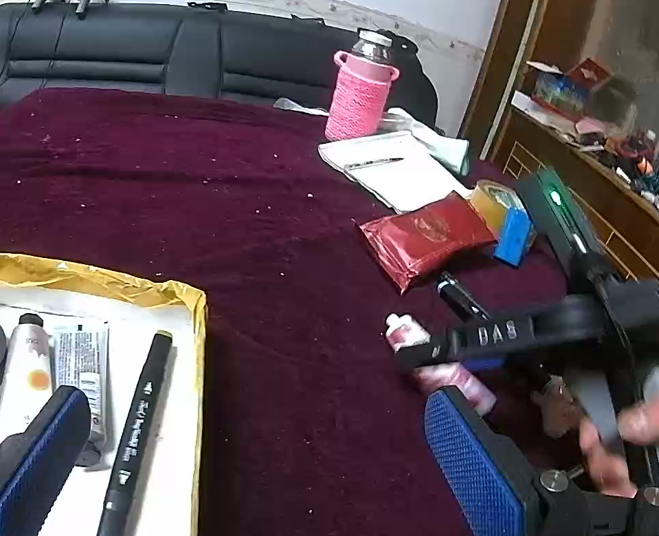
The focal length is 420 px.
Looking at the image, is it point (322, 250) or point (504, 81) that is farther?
point (504, 81)

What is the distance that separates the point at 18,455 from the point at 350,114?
607mm

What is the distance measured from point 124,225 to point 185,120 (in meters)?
0.300

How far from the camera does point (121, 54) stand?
117.3 centimetres

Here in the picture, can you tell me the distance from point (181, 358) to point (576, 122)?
1.477 m

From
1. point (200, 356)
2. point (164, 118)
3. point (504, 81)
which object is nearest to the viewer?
point (200, 356)

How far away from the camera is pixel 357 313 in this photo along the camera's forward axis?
0.336 meters

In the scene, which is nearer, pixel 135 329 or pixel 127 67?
pixel 135 329

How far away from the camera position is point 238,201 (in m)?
0.419

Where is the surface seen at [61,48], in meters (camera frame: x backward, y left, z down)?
(-1.089, 0.880, -0.772)

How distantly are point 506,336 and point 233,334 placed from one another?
17.4cm

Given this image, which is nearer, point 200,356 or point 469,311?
point 200,356

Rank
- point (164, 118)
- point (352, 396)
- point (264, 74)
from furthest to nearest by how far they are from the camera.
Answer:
point (264, 74), point (164, 118), point (352, 396)

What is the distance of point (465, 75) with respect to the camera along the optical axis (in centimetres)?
179.9

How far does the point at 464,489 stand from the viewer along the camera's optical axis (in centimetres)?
9.1

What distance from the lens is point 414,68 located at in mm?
1541

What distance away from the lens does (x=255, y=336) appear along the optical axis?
0.931 feet

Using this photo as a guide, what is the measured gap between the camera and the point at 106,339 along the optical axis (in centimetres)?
22.9

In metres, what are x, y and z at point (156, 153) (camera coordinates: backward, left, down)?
(-0.460, 0.202, -0.139)

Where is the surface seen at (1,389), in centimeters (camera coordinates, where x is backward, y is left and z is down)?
(-17.1, 17.5, 6.7)

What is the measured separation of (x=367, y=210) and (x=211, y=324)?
259 millimetres

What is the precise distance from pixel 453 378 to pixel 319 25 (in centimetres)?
155.2

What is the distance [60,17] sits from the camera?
3.461 ft
